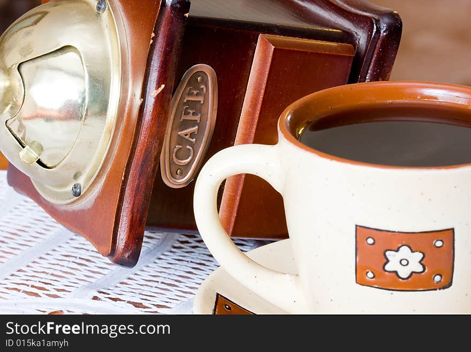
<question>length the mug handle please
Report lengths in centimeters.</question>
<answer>approximately 5.9 cm</answer>
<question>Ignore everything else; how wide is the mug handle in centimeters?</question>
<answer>approximately 3.3 cm</answer>
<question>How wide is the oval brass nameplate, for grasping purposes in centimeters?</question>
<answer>approximately 1.8 cm</answer>
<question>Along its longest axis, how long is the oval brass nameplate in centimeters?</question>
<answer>approximately 5.1 cm</answer>
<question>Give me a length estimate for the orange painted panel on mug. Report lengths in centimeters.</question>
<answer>approximately 3.2 cm</answer>
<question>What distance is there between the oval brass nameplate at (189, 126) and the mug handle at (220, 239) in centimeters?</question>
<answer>approximately 6.2 cm</answer>
